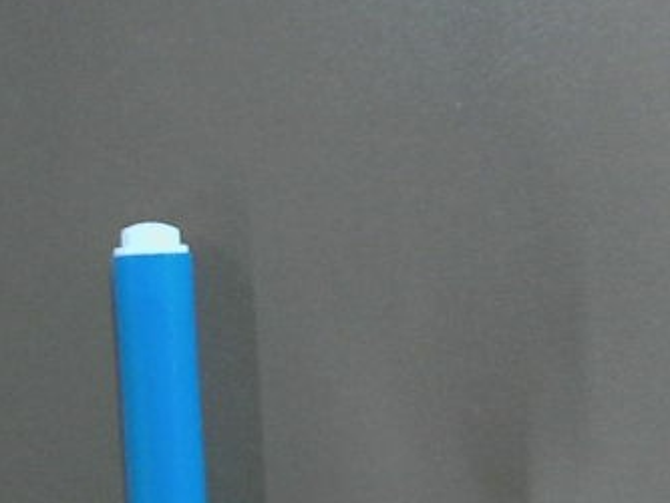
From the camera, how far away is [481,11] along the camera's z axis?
0.20 m

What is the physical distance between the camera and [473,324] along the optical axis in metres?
0.19

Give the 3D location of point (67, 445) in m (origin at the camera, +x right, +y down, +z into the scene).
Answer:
(-0.056, 0.041, 0.193)

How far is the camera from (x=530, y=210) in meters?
0.20

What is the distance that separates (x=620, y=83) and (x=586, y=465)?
8.0cm

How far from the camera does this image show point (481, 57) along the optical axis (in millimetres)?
195

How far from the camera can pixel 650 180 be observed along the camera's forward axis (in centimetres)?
19.5

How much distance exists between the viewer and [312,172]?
0.20 meters

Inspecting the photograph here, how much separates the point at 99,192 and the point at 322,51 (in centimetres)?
5.6

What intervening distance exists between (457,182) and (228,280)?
0.171 feet

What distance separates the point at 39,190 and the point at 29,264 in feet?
0.05

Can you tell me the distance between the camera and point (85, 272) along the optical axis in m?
0.19

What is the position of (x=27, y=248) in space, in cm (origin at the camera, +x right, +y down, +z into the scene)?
(-6.5, -0.1, 19.4)

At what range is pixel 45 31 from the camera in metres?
0.20

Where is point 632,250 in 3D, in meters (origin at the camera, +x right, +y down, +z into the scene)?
(0.062, 0.000, 0.195)

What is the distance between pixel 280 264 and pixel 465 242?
0.04 metres

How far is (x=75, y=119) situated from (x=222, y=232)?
39 mm

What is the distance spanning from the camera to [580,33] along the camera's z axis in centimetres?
19.6
